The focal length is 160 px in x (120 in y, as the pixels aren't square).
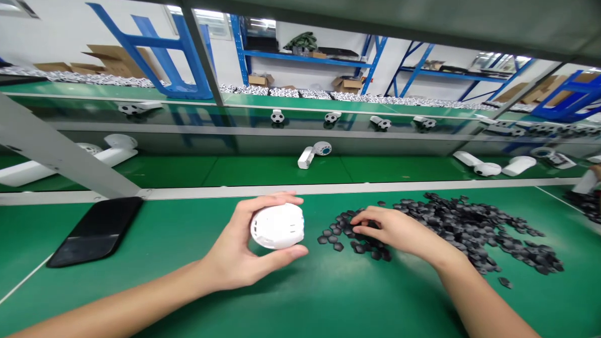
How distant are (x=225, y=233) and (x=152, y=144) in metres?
0.649

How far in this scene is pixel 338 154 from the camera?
578mm

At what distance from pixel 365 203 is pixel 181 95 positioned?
47.45 inches

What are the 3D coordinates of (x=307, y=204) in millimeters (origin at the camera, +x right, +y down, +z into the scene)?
(18, 115, 383)

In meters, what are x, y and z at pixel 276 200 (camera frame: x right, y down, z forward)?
(-0.026, 0.046, 0.174)

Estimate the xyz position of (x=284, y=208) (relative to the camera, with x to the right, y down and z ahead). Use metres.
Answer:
(-0.018, 0.059, 0.177)

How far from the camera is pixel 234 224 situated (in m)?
0.164

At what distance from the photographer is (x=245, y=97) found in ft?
7.954

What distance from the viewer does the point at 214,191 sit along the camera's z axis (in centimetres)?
40.6

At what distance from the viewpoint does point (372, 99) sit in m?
2.106

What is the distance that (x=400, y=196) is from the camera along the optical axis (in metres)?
0.411

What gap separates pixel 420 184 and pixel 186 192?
648mm

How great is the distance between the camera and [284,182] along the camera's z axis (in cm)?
45.7

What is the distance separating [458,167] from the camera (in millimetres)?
580

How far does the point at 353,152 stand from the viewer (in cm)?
59.4
